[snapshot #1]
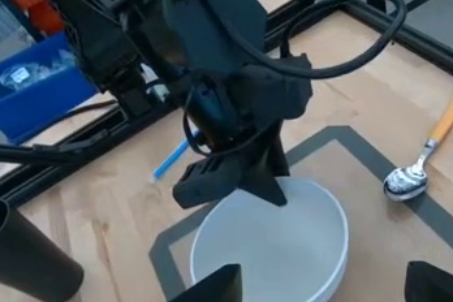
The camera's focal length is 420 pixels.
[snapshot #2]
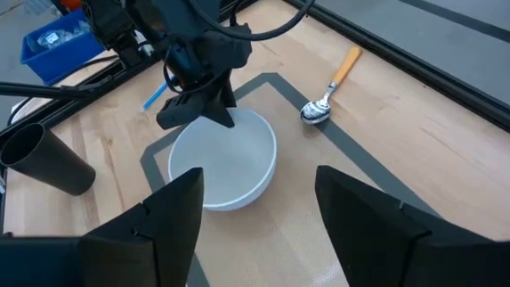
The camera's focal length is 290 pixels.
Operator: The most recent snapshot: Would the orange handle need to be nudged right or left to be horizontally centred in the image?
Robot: left
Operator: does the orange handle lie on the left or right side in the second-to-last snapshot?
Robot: right
